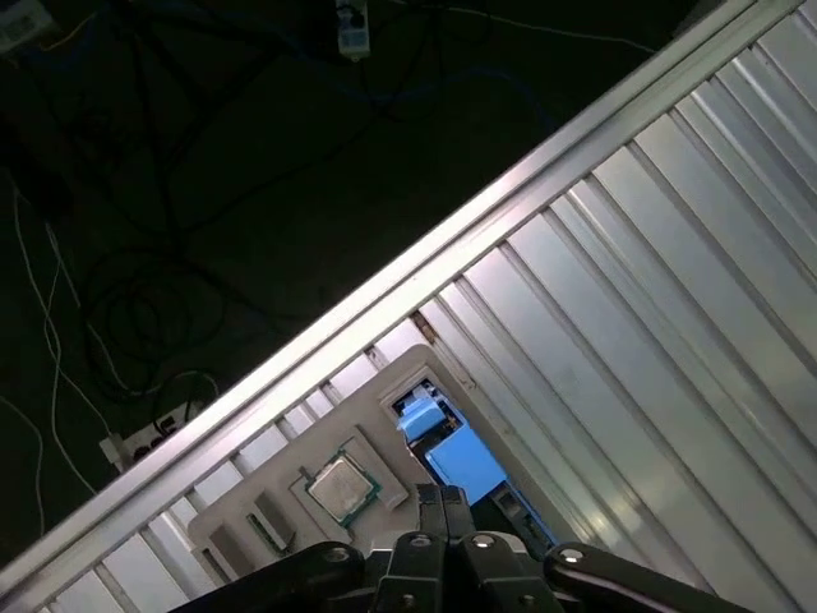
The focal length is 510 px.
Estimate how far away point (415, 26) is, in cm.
120.5
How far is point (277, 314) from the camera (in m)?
1.18
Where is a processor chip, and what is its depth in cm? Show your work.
Position in the image: (341, 488)
Endpoints: (322, 468), (361, 507)
Apparent size = sqrt((361 - 322)^2 + (507 - 468)^2) = 55 px
True size: about 3.6 cm
Depth = focal length * true size / apparent size = 510 * 3.6 / 55 = 33.4 cm
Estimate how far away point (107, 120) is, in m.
1.19
